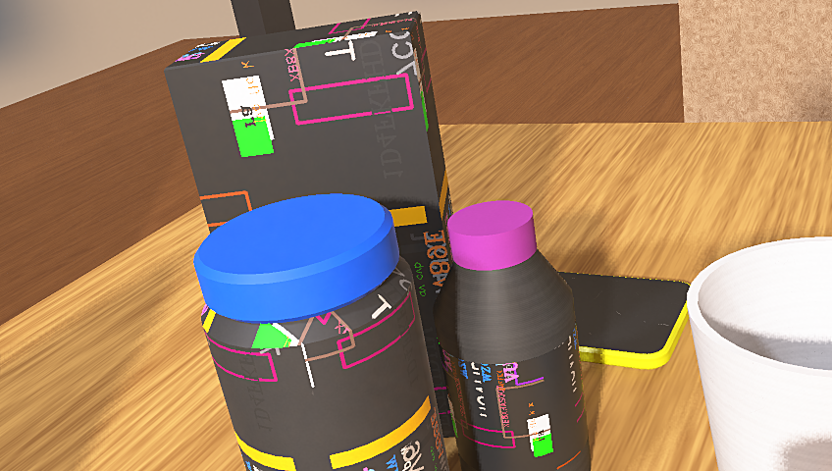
Query: How far back from the lens is the jar near (320, 339)? (in cm) A rough figure will do.
Result: roughly 23 cm
Query: How far back from the lens is the bottle near (509, 347)? (in cm) A rough figure will do.
Result: roughly 30 cm
Query: How far back from the lens is point (107, 302)? (in cm) A rough figure will do.
Result: roughly 56 cm
Query: How far back from the lens is point (128, 237)? (in cm) A rough figure will do.
Result: roughly 262 cm
Query: How far back from the lens is point (637, 322)? (in cm) A rough figure will do.
Result: roughly 42 cm
